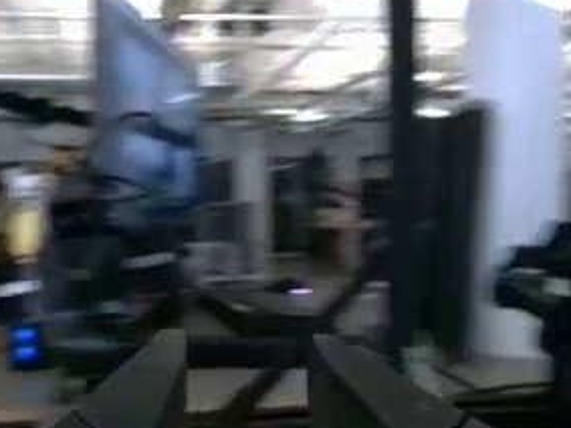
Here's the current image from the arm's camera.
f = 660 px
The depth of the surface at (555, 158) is 3.20 metres.
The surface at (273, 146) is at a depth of 4.43 metres.
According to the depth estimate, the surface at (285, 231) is 4.34 metres from the camera.
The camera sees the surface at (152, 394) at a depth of 0.08 metres.
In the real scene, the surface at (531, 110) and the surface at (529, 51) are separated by 0.26 metres, point to point.
